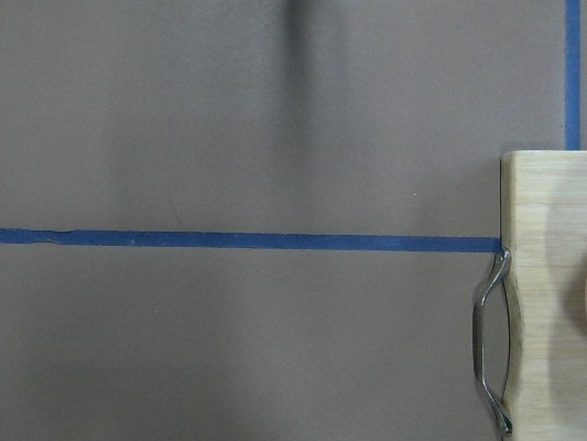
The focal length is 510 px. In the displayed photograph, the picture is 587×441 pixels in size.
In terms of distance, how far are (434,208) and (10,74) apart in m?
0.29

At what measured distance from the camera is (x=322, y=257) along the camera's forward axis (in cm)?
33.2

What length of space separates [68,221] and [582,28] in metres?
0.36

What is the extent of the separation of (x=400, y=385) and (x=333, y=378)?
0.04 metres

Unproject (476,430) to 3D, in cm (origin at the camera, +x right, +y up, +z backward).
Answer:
(11.8, -13.6, -33.1)

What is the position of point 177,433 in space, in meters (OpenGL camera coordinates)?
(-0.074, -0.137, -0.320)

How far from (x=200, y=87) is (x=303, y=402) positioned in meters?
0.21

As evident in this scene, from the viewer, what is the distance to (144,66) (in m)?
0.33

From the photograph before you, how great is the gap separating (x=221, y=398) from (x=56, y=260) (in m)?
0.14

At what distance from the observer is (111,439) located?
31.7 cm

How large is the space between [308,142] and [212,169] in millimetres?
66

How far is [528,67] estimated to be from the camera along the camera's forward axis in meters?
0.35

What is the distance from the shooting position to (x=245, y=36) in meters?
0.34

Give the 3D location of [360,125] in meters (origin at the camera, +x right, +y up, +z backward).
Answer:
(0.044, 0.062, -0.338)

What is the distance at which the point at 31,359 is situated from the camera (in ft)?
1.04

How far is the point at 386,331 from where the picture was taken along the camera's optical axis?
13.05 inches

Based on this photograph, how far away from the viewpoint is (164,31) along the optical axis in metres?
0.33

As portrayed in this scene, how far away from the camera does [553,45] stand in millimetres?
348
